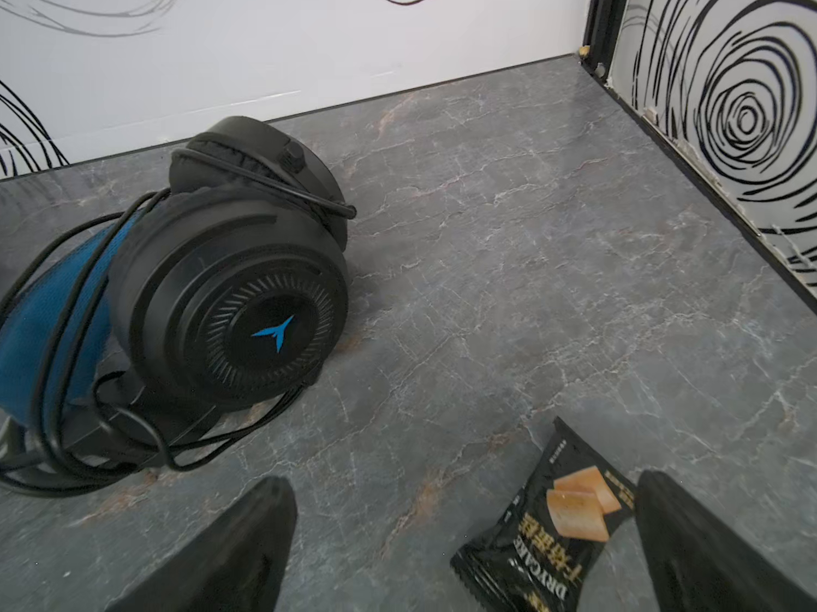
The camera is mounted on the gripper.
The in-plane displacement between the gripper axis and the black headphones seen at (x=211, y=279) amounts to 9.9 centimeters to the left and 2.3 centimeters up.
